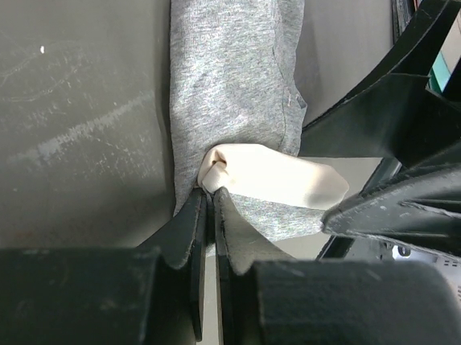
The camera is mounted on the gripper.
| fingertips → the grey cloth at (238,10) | 8.7 centimeters |
